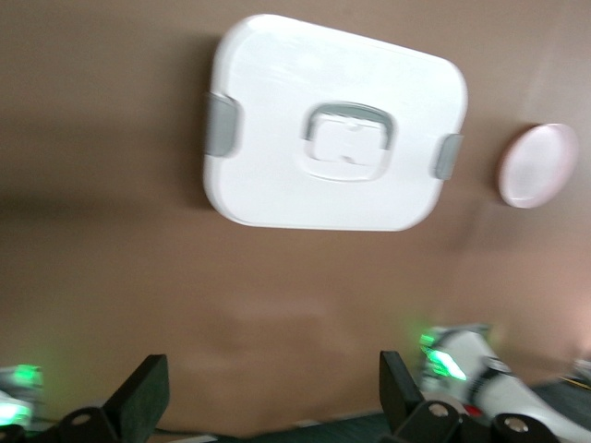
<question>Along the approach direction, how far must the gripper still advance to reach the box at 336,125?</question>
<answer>Close to 28.9 cm.</answer>
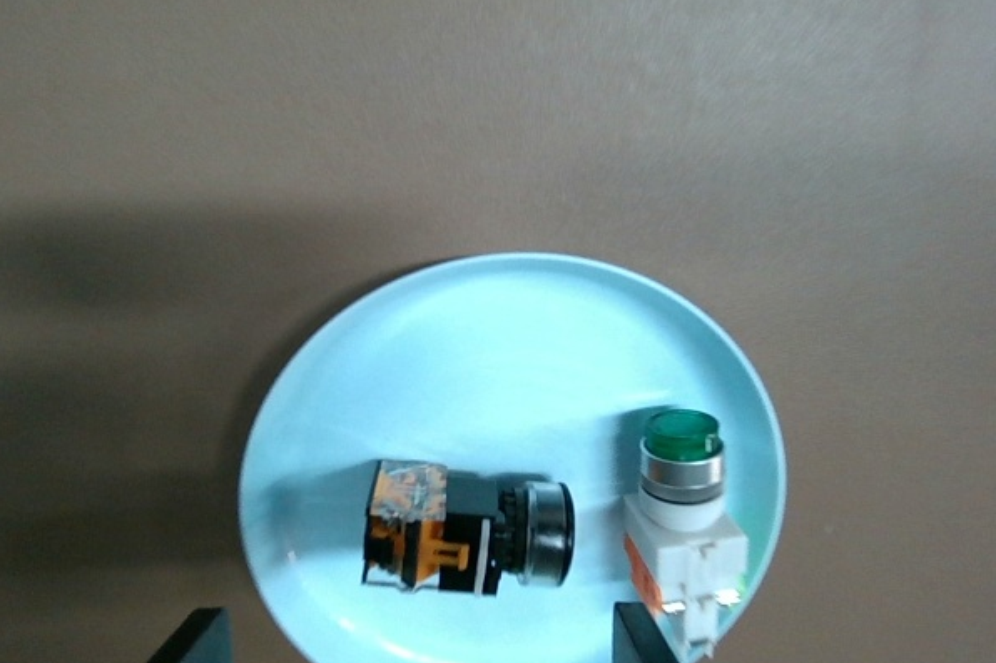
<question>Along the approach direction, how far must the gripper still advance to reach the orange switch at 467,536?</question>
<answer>Close to 3.8 cm.</answer>
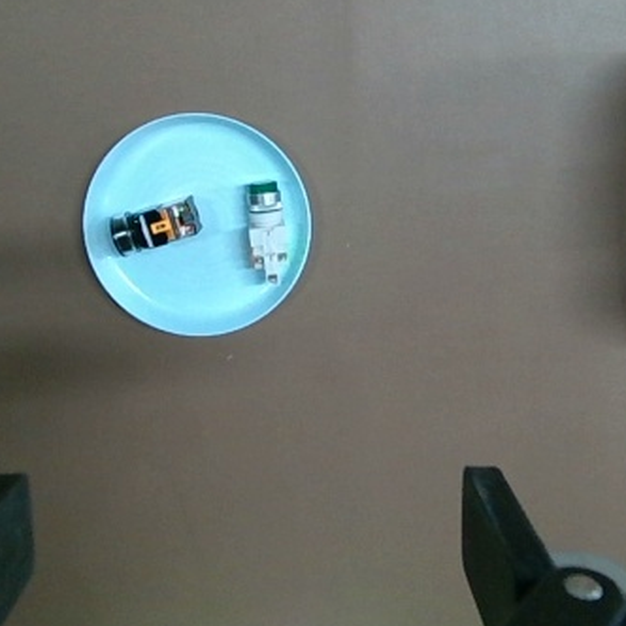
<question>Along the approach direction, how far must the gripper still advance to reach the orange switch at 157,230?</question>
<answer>Close to 41.8 cm.</answer>
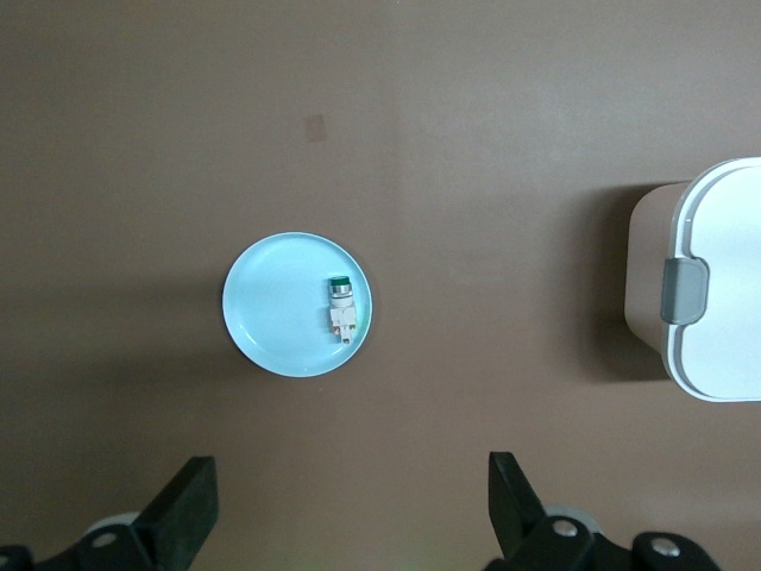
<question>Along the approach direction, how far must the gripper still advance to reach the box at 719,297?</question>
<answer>Close to 27.5 cm.</answer>
